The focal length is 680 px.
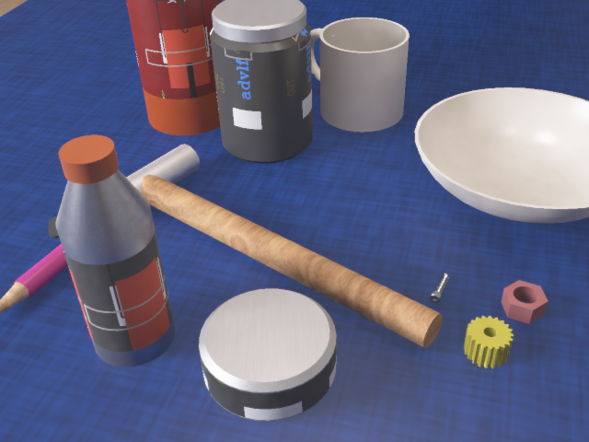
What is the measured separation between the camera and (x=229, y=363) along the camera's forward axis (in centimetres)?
39.8

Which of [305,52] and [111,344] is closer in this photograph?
[111,344]

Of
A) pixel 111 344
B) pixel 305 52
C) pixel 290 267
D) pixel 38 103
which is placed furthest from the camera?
pixel 38 103

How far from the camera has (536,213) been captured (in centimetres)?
49.3

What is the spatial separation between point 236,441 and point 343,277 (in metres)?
0.133

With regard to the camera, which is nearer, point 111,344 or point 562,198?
point 111,344

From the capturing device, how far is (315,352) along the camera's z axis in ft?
1.320

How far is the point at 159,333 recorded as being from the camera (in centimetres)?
44.0

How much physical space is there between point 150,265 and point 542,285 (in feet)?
0.917

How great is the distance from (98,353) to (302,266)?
15.0 centimetres

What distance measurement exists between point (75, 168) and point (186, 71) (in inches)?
11.54

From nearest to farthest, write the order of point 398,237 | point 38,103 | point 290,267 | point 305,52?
point 290,267, point 398,237, point 305,52, point 38,103

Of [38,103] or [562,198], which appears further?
[38,103]

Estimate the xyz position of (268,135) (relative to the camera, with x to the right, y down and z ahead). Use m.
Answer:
(-0.023, -0.076, 0.605)

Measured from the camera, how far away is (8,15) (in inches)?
37.47

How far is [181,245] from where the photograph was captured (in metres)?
0.540

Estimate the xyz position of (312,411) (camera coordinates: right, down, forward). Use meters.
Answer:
(0.011, 0.116, 0.411)

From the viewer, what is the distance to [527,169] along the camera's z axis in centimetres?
60.1

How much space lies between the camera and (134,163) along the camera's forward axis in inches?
25.09

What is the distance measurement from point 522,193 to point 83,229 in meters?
0.368

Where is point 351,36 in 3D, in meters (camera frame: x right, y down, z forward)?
(0.058, -0.189, 0.694)

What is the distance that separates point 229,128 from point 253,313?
23.7cm

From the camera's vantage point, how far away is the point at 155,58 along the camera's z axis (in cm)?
62.8
